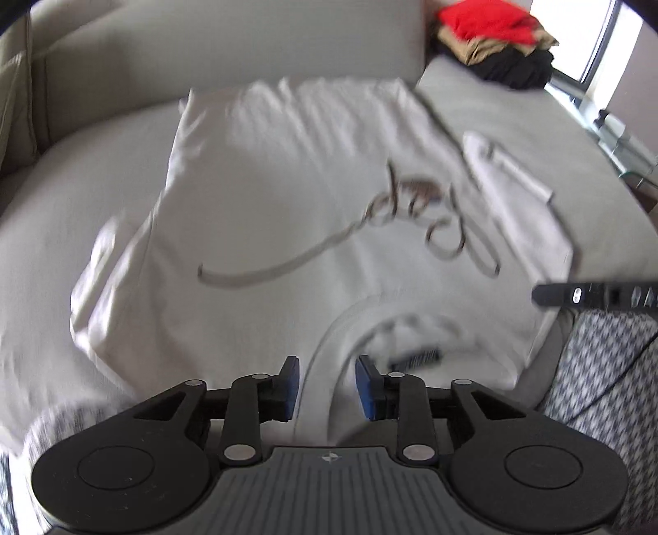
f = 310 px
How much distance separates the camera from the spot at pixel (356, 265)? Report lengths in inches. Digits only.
9
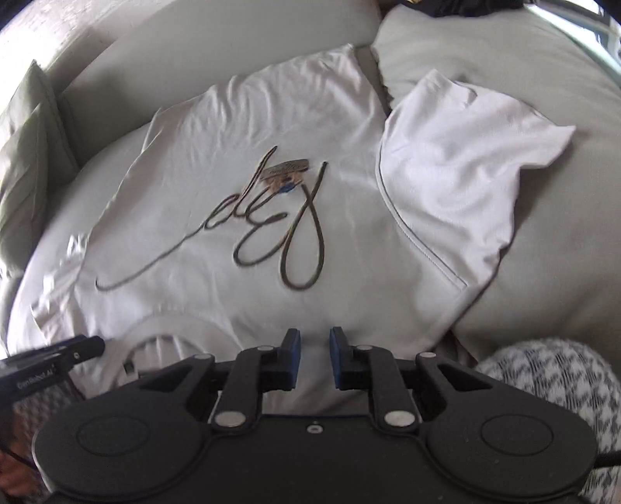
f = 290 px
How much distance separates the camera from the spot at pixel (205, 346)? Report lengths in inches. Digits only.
7
